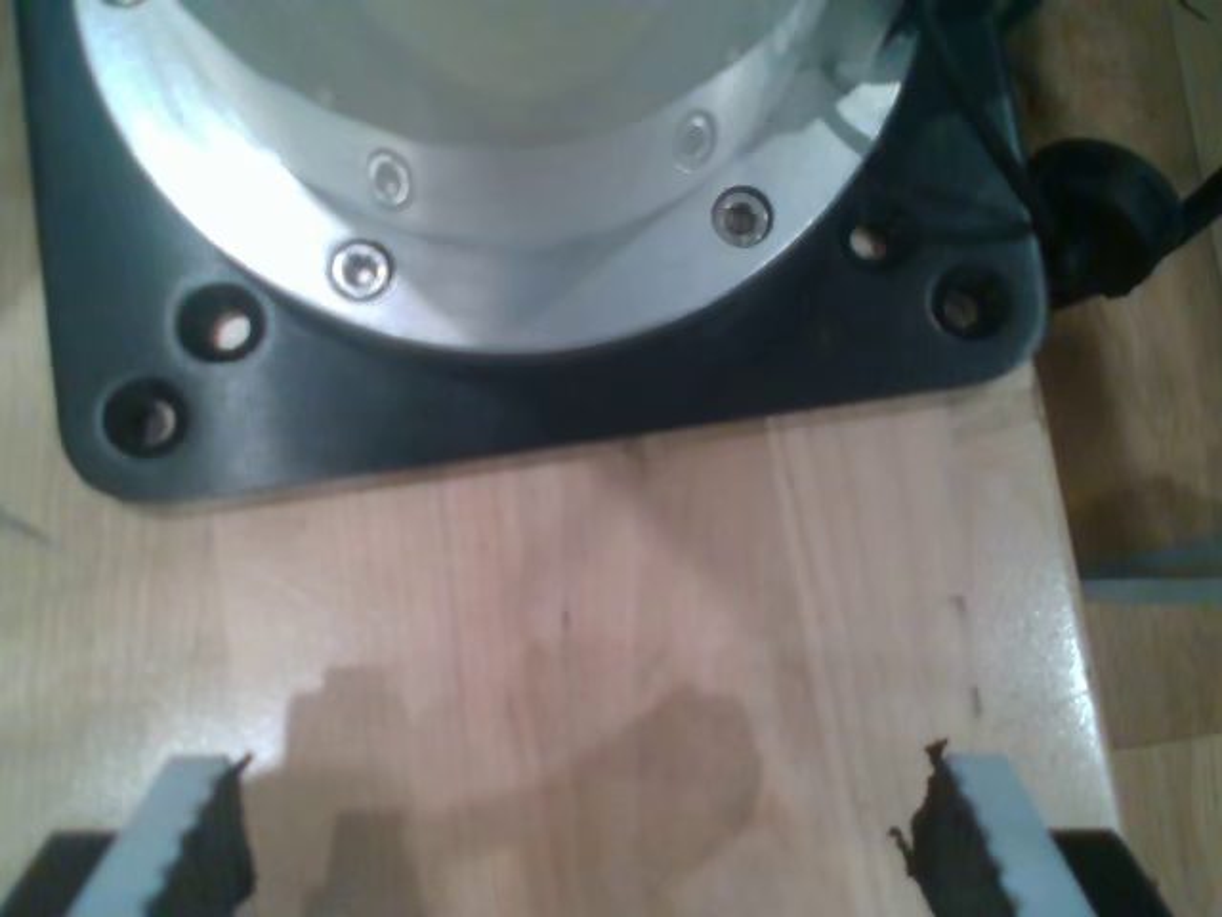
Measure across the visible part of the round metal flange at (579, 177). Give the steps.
Real size ~ 9.6 cm
Endpoints: (151, 177), (852, 177)
Size in pixels = 852 - 151 = 701 px
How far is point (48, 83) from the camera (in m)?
0.172
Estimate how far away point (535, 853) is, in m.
0.172
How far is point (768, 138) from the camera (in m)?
0.119
